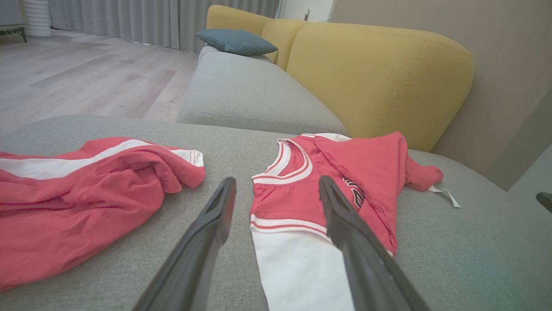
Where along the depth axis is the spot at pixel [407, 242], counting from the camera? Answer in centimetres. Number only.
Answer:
26.0
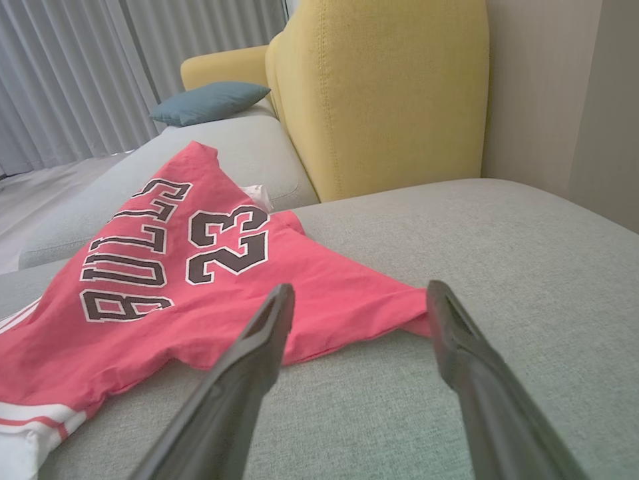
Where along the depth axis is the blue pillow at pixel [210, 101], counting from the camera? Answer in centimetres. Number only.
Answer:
163.0
